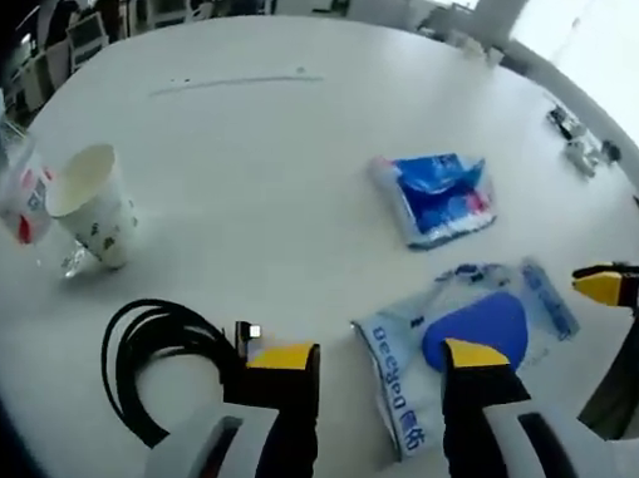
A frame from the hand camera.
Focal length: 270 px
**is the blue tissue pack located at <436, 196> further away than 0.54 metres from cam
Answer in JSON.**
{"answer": false}

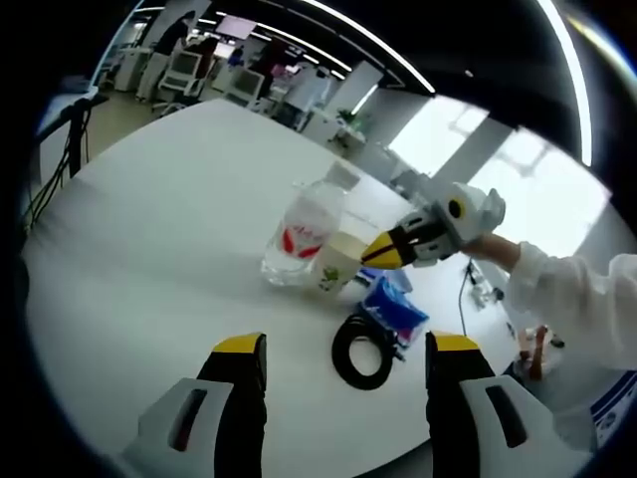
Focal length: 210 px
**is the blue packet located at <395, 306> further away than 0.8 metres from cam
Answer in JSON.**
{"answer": false}

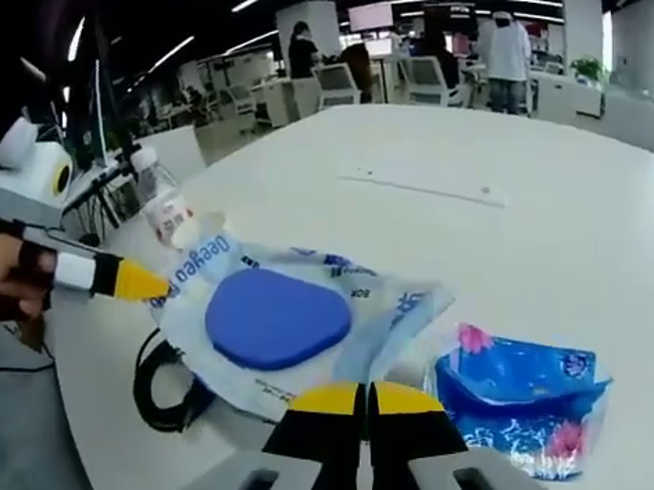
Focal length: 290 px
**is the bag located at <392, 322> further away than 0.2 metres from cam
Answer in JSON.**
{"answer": false}

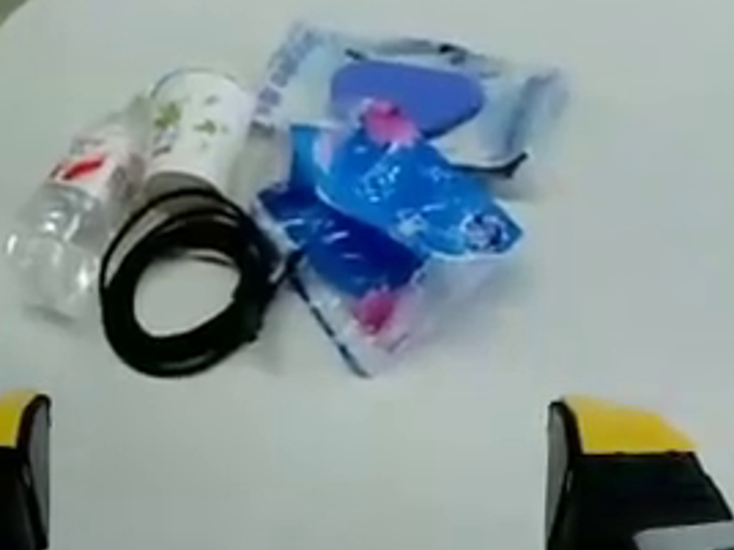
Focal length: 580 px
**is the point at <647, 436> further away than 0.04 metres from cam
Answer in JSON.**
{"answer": true}

